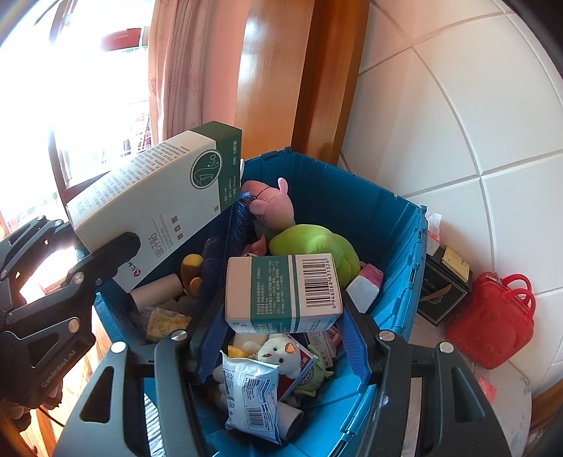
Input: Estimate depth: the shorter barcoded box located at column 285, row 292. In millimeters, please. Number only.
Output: 102
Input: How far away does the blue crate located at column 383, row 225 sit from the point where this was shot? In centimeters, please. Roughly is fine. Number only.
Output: 51
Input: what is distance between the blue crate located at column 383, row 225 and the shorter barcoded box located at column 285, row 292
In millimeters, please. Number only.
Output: 487
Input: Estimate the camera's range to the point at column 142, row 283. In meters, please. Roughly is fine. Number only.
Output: 0.32
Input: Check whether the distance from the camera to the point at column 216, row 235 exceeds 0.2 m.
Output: yes
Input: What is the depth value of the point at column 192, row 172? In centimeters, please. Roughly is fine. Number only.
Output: 14
